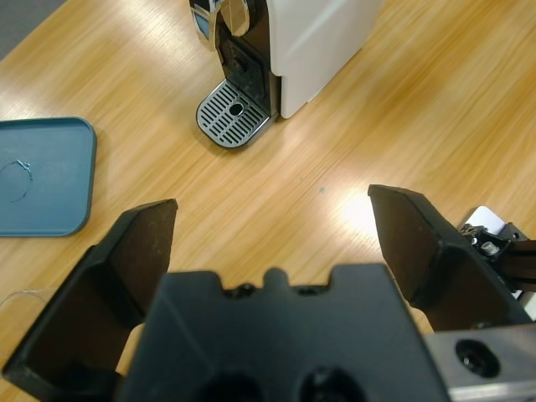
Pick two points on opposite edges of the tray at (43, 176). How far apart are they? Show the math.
Actual size ~ 17.2 cm
Edge pixels: (48, 118), (48, 236)
Size in pixels = 236 - 118 = 118 px
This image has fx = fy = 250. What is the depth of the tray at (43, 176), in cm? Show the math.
Distance from the camera = focal length * actual size / size in pixels = 250 * 17.2 / 118 = 36.4 cm
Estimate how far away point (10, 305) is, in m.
0.326
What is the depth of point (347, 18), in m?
0.266
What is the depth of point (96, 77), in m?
0.371
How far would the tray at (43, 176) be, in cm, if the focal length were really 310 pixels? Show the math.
Distance from the camera = focal length * actual size / size in pixels = 310 * 17.2 / 118 = 45.2 cm
